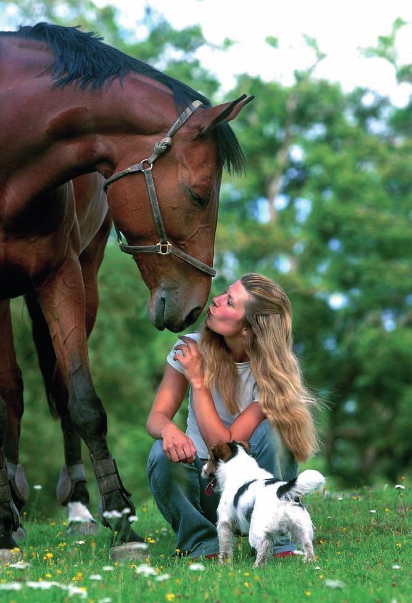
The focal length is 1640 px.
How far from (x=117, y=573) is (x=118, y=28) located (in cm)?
3958

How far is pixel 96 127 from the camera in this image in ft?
26.7

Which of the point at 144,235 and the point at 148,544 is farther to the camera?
the point at 148,544

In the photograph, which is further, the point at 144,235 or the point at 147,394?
the point at 147,394

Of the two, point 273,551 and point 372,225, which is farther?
point 372,225

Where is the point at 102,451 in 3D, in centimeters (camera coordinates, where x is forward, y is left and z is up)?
(863, 55, -79)

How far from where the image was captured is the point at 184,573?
7.12 meters

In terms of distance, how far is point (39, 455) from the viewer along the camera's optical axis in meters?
27.6

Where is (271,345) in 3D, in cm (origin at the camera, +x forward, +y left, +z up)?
(855, -34, -23)

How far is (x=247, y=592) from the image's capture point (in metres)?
6.06

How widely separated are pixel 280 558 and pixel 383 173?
35.3 metres

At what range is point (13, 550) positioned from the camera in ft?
25.5

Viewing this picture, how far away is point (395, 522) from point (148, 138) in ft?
10.5

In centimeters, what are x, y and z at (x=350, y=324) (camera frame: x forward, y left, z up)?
(4087, -358, -56)

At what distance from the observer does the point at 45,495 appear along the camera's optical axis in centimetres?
2825

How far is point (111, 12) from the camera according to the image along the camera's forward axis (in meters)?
44.9

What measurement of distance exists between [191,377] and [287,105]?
39.1 m

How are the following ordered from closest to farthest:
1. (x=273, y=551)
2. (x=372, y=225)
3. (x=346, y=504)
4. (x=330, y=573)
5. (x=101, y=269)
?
1. (x=330, y=573)
2. (x=273, y=551)
3. (x=346, y=504)
4. (x=101, y=269)
5. (x=372, y=225)

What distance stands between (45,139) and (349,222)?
32.2 metres

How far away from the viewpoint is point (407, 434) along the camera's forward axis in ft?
124

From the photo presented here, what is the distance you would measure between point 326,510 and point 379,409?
30.9m

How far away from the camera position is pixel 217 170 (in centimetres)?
808

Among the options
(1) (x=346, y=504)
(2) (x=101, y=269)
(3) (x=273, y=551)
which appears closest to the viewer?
(3) (x=273, y=551)
